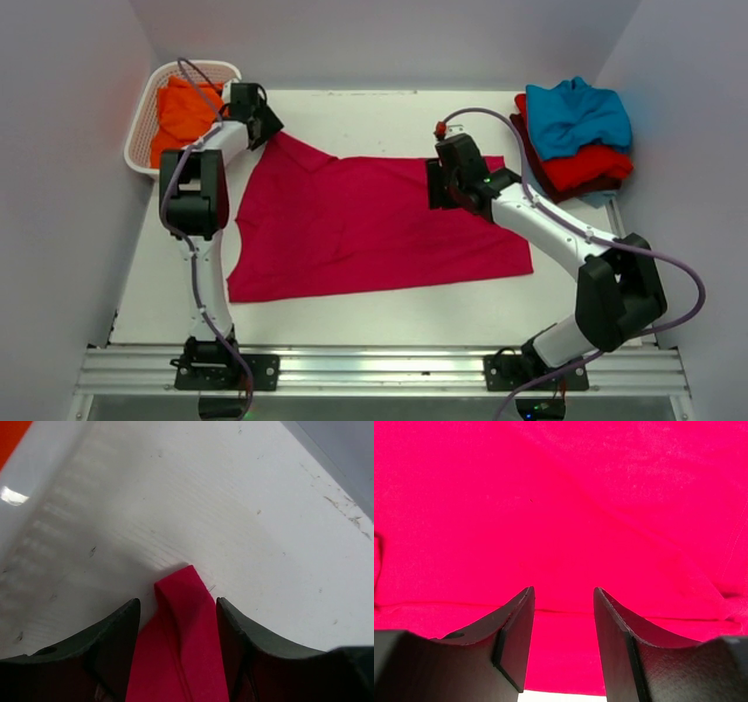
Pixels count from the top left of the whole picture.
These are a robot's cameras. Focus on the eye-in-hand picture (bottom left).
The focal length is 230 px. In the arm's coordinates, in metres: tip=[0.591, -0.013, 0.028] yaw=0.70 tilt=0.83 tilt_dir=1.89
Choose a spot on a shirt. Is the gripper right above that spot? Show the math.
Shirt: pixel (180, 643)
Where the gripper would land: (174, 598)
Offset right in the image ≈ 0.005 m
Offset up in the image ≈ -0.033 m
Image right, in the arm's axes = (cos(yaw), sin(yaw)) = (cos(0.70), sin(0.70)) = (0.765, 0.644)
Image up, in the arm's axes = (-sin(yaw), cos(yaw)) = (-0.644, 0.765)
Move = offset right × image right + offset up × image up = 0.005 × (0.765, 0.644) + (-0.033) × (-0.644, 0.765) = (0.025, -0.022) m
New position = tip + move = (0.591, -0.013) + (0.025, -0.022) = (0.616, -0.035) m
Distance to move = √(0.025² + (-0.022)²) = 0.033 m
Lined up (within 0.02 m)? 0.033 ≥ 0.02, so no
